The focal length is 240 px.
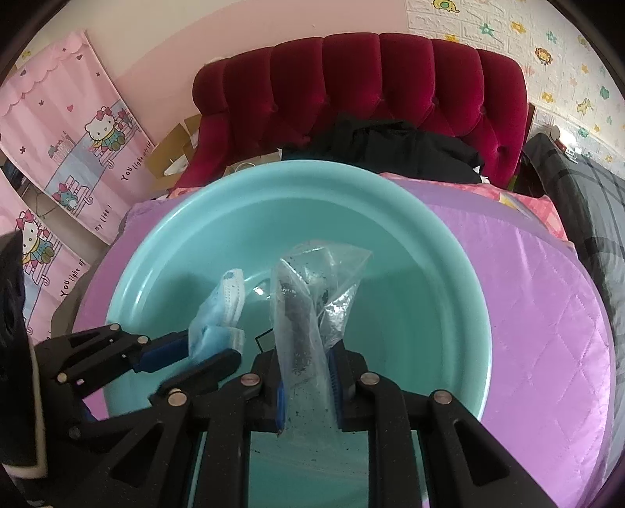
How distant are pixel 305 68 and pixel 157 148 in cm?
79.8

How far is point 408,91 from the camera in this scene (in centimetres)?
40.2

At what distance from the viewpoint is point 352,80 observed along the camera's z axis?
0.40 meters

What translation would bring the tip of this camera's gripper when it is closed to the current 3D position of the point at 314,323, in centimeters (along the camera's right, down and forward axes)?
(0.1, -1.3, -2.4)

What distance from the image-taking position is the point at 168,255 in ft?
0.62

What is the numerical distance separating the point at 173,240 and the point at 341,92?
1.601 ft

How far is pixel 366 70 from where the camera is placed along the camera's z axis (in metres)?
0.37

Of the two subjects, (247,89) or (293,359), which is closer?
(293,359)

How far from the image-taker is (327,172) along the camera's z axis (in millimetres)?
145

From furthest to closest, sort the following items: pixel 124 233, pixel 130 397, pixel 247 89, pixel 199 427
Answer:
pixel 247 89 > pixel 124 233 > pixel 130 397 > pixel 199 427

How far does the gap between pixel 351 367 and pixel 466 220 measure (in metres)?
0.20

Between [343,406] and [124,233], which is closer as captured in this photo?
[343,406]

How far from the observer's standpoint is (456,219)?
20.2 centimetres

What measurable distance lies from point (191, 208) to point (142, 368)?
0.13 meters

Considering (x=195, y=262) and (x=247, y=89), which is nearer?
(x=195, y=262)

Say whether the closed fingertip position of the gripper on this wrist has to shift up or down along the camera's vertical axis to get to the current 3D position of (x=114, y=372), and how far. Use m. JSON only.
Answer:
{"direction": "down", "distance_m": 0.021}

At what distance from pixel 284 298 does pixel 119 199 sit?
124.2 cm

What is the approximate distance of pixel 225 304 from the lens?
142 mm

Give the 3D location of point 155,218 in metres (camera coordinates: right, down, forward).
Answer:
(-0.230, -0.078, 0.304)

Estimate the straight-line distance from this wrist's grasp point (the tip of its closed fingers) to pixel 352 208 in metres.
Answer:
0.08

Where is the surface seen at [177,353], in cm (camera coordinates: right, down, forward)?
(-8.1, 5.2, 12.7)

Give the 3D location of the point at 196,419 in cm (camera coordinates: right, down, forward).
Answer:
(-3.6, 4.7, 6.0)

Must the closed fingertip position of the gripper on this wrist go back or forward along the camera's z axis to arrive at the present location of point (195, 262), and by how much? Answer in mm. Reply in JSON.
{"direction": "forward", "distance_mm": 71}

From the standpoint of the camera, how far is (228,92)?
0.43 m

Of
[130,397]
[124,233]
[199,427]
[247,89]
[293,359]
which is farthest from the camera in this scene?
[247,89]

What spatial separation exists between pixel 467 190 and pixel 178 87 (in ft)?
3.82

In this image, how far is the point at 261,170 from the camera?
0.16 m
